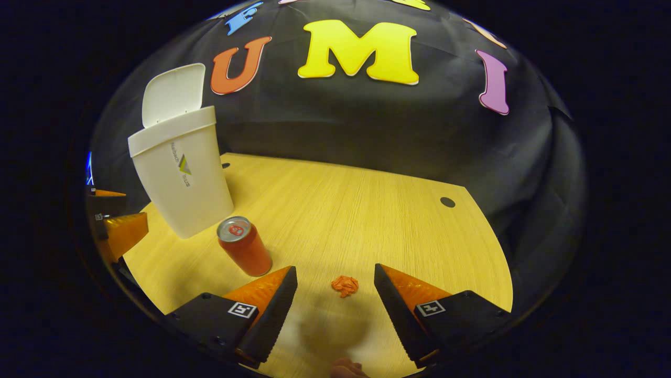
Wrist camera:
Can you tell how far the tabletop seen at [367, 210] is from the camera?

Close to 16.1 inches.

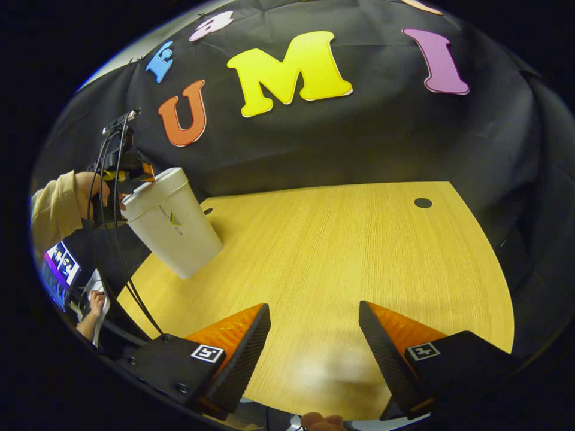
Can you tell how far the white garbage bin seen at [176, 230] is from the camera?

Close to 17.6 inches.

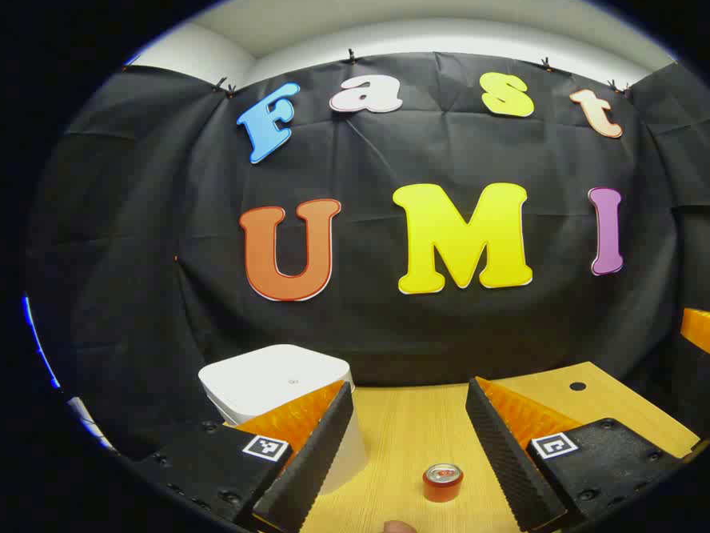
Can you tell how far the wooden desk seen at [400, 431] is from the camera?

Close to 18.8 inches.

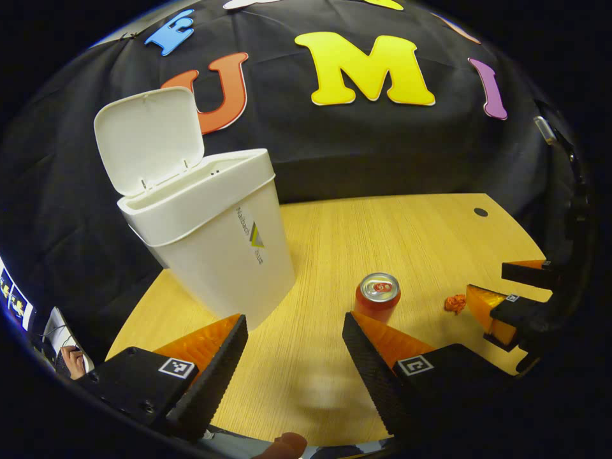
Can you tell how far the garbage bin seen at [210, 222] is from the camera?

Close to 7.8 inches.

